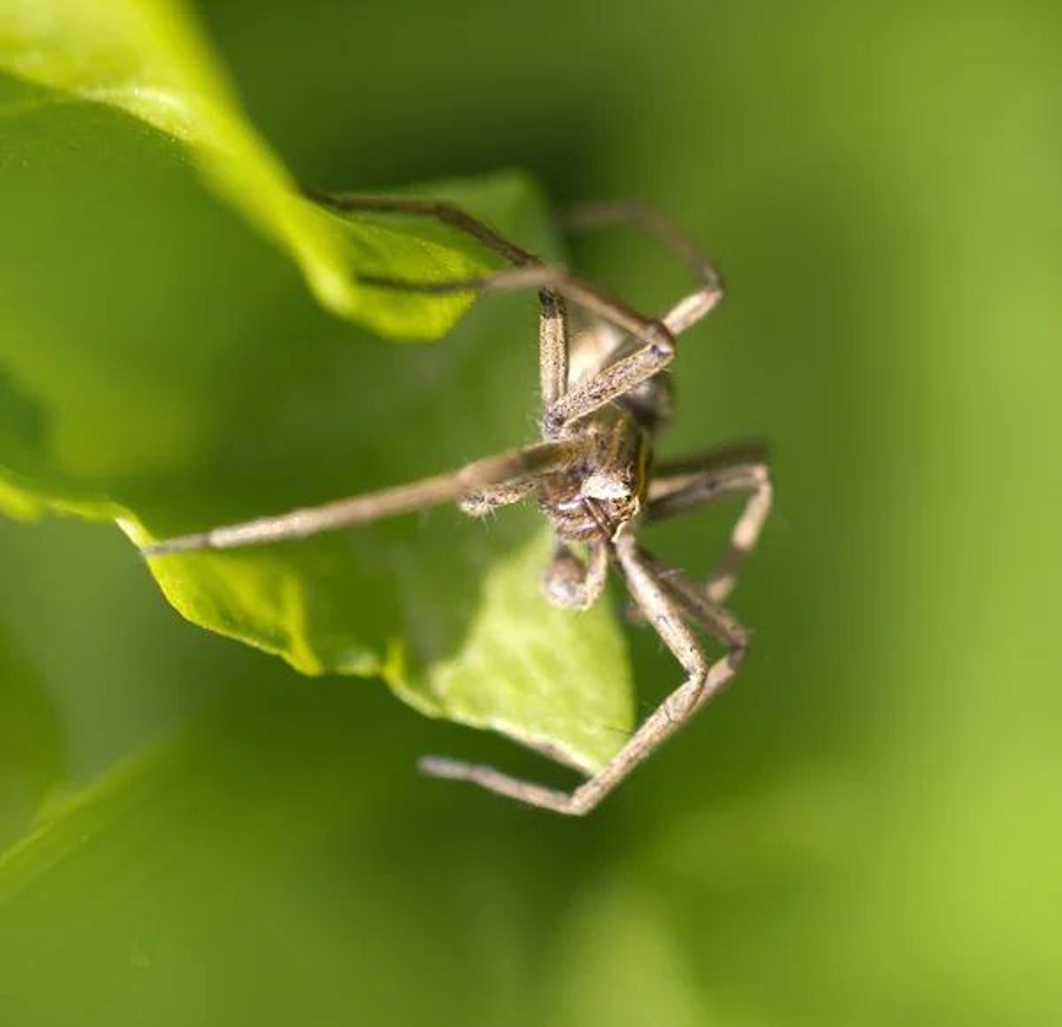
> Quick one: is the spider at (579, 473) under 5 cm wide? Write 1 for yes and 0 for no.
1
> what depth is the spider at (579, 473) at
approx. 7.8 cm
